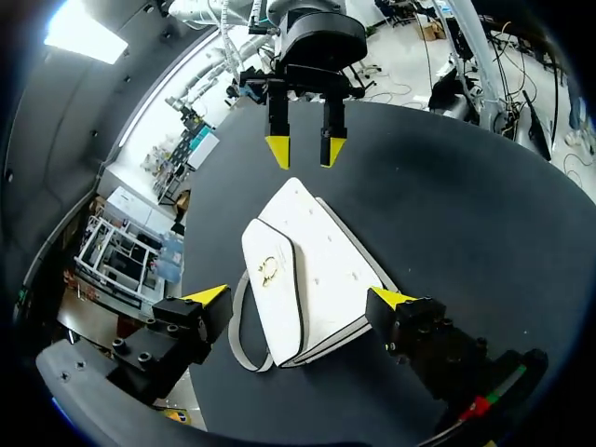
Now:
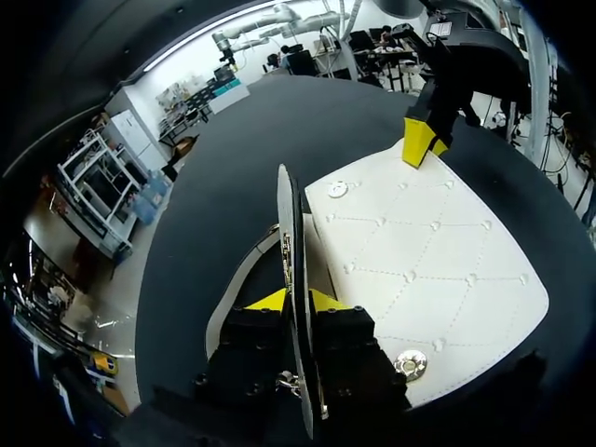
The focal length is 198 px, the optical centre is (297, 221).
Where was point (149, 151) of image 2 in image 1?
[153, 216]
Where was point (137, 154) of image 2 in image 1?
[143, 223]
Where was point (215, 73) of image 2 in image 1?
[185, 124]
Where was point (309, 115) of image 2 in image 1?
[261, 159]
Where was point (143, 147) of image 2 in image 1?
[147, 215]
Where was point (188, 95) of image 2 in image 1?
[169, 153]
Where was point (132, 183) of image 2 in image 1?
[149, 251]
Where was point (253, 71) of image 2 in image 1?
[219, 108]
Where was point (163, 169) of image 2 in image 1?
[173, 229]
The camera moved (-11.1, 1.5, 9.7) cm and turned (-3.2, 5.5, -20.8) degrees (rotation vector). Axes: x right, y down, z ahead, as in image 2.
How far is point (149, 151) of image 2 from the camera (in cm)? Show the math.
Match in image 1: (153, 216)
Lens distortion: too large to triangulate
Estimated depth ≈ 361.6 cm
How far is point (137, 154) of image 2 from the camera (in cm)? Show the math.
Match in image 1: (143, 223)
Lens distortion: too large to triangulate
Estimated depth ≈ 320.1 cm
